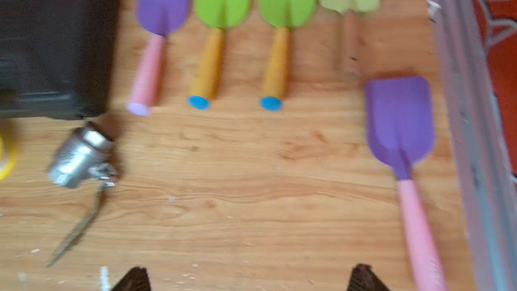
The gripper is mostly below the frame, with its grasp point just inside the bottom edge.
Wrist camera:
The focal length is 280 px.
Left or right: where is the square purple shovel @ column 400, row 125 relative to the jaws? right
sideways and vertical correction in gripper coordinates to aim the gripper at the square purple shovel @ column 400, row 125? right: 6.3 inches, then down: 1.9 inches
